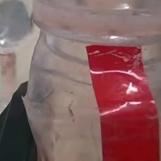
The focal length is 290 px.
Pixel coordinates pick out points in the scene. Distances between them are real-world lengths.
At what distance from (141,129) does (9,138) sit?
3.0 centimetres

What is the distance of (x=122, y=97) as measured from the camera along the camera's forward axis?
6.2cm

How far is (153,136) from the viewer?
0.062 meters

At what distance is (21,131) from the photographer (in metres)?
0.070

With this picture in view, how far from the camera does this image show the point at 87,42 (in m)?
0.063

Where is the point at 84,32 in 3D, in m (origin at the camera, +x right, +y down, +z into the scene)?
(0.001, -0.010, 0.062)

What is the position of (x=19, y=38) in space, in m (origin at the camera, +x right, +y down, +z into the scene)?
(-0.060, -0.042, 0.290)

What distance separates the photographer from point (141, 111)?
0.199 feet

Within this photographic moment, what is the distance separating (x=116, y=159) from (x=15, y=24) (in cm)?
23.6

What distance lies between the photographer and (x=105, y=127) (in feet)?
0.200

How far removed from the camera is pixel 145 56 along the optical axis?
0.214 ft

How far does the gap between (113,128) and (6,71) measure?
0.262 meters

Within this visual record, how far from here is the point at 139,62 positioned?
6.5 centimetres

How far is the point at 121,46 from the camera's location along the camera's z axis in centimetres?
6.3

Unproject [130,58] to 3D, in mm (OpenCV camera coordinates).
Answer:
(11, -5, 64)
